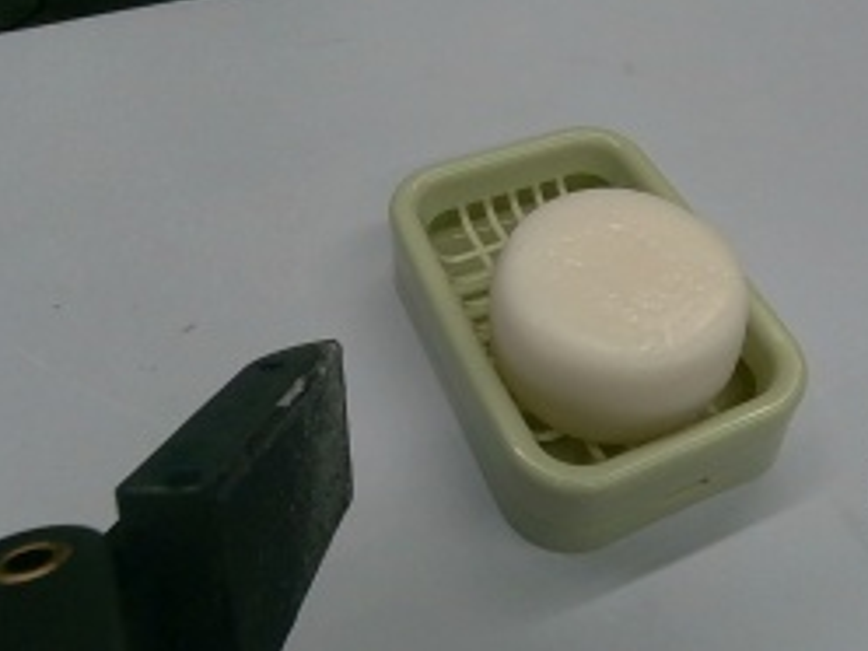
Suppose a robot drags the pale green slotted soap dish at pixel [582, 491] a little to the left. Relative to the image, is that away from the centre or toward the centre?
Toward the centre.
Suppose the right side of the image were blacked out. Would the round white soap bar be hidden?
Yes.
